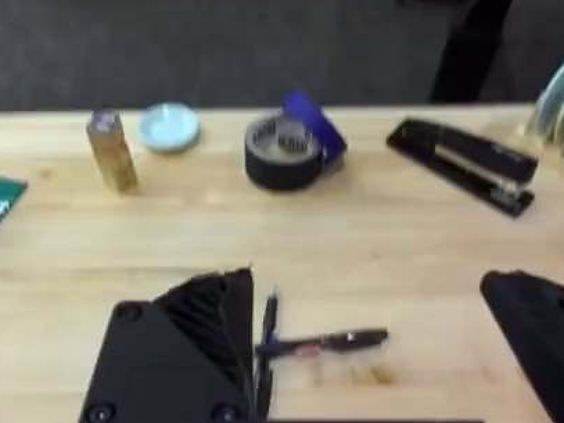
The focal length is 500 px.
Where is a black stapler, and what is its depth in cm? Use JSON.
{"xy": [484, 167], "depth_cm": 56.4}
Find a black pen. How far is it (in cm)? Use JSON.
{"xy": [268, 334], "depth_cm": 47.0}
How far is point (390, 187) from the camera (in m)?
0.60
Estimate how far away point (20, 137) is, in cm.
67.0
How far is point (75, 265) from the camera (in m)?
0.53
